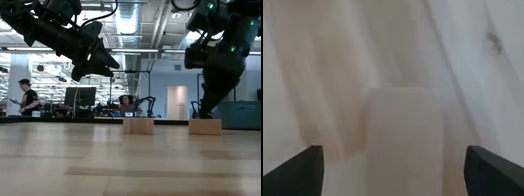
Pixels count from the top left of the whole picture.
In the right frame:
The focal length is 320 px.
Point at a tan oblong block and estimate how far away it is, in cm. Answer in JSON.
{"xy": [402, 166], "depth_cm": 14.3}
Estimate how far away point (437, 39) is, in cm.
15.3
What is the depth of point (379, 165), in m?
0.144
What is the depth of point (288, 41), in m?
0.159
